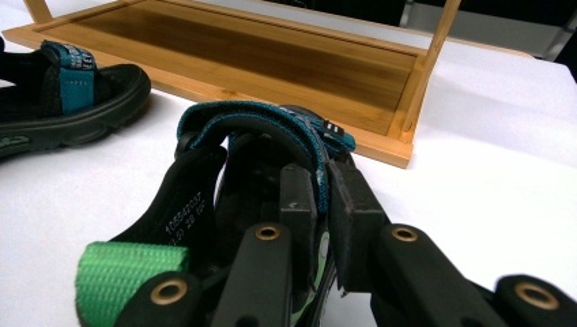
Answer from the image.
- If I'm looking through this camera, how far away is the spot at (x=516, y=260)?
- Around 0.168 metres.
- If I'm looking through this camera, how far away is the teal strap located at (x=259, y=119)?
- Around 0.116 metres.
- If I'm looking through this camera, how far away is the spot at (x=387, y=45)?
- Around 0.372 metres.
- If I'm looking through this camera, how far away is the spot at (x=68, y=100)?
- Around 0.210 metres.
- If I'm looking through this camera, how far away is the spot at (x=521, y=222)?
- Around 0.188 metres.
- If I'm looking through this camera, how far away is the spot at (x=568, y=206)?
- Around 0.199 metres.
